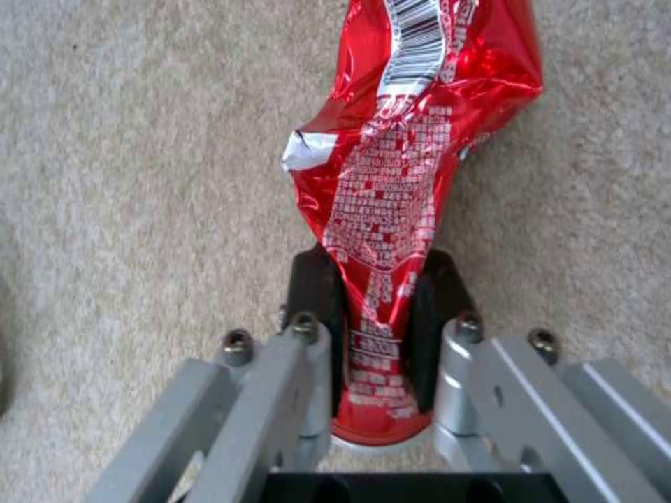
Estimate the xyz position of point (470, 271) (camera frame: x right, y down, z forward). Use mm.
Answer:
(54, 6, 137)

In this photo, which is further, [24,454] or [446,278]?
[24,454]

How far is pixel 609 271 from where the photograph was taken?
12.0 centimetres

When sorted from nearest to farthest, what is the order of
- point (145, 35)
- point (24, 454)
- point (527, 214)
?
point (527, 214)
point (145, 35)
point (24, 454)

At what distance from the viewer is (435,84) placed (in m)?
0.095

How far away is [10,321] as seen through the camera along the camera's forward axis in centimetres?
25.4

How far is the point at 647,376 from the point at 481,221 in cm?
6.6

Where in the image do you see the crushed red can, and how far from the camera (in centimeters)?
[402, 174], 9.9 centimeters

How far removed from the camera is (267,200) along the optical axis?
17.5 centimetres

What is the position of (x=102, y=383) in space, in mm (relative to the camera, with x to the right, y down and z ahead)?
(-150, 65, 216)

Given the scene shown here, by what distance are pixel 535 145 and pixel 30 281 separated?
12.89 inches

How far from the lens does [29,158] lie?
0.253 m

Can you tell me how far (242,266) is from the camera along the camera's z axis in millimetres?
179

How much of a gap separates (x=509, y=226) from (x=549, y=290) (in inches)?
0.90

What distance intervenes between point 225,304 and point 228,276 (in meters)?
0.011

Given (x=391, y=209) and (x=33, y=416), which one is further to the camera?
(x=33, y=416)

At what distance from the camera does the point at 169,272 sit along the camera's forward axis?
7.79 inches

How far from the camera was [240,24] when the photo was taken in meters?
0.185
